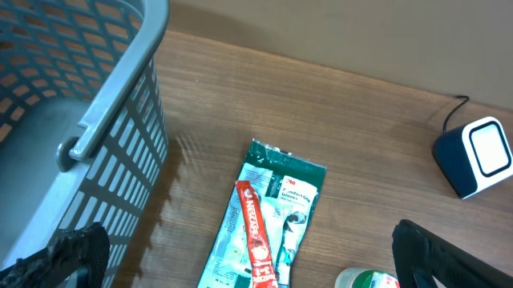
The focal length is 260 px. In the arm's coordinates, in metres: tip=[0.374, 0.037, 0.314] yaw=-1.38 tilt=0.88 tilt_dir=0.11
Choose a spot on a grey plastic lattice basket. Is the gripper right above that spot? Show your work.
Grey plastic lattice basket: at (78, 44)
Spot straight below the gripper: (235, 253)
Error right in the image: about -0.221 m
Error up in the image: about 0.252 m
Image right, in the arm's axes = (cos(yaw), sin(yaw)) = (cos(-1.38), sin(-1.38)) = (0.190, -0.982)
Image up, in the arm's axes = (-sin(yaw), cos(yaw)) = (0.982, 0.190)
Move = error right * image right + error up * image up = -0.221 * (0.190, -0.982) + 0.252 * (0.982, 0.190) = (0.205, 0.265) m
New position = tip + move = (0.374, 0.037) + (0.205, 0.265) = (0.579, 0.302) m
Distance to move = sqrt(0.205^2 + 0.265^2) = 0.335 m
Lined up (within 0.02 m)? 0.335 >= 0.02, so no
